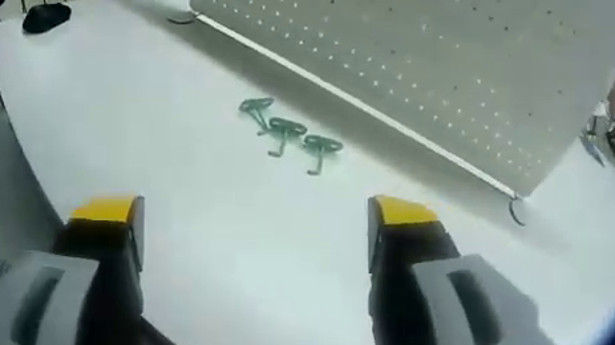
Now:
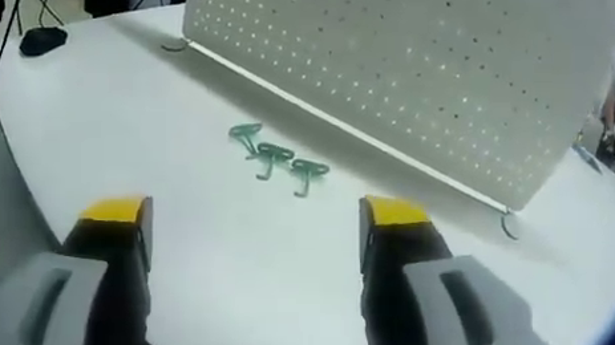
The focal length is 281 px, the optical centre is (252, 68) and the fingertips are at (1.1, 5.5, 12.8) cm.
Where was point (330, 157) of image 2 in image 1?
[343, 133]
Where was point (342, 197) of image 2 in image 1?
[354, 175]
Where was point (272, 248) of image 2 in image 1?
[285, 228]
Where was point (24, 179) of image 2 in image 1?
[27, 160]
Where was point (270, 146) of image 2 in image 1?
[282, 121]
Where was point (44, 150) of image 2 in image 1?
[48, 129]
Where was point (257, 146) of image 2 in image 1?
[268, 121]
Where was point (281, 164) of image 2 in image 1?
[293, 140]
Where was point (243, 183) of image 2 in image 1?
[253, 160]
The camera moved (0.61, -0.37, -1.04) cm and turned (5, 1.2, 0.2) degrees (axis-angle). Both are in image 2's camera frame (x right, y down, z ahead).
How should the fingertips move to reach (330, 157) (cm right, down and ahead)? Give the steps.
Match in image 1: (343, 133)
Lens distortion: small
Without the rotation = (343, 133) rotated by (-5, -1.2, -0.2) degrees = (339, 159)
Disparity in x = 339 − 330 = 9 px, too small to triangulate
Depth ≈ 34.7 cm
Right of the camera ≈ 10.2 cm
Down from the camera ≈ 11.7 cm
Offset = (right, down, depth) − fingertips = (10.2, 11.7, 34.7) − (1.1, 5.5, 12.8) = (9.1, 6.2, 21.9) cm
Between the fingers? no
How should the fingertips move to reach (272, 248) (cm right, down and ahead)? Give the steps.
Match in image 1: (285, 228)
Lens distortion: too large to triangulate
Depth ≈ 21.6 cm
Right of the camera ≈ 1.9 cm
Down from the camera ≈ 16.3 cm
Offset = (right, down, depth) − fingertips = (1.9, 16.3, 21.6) − (1.1, 5.5, 12.8) = (0.8, 10.8, 8.8) cm
Between the fingers? no
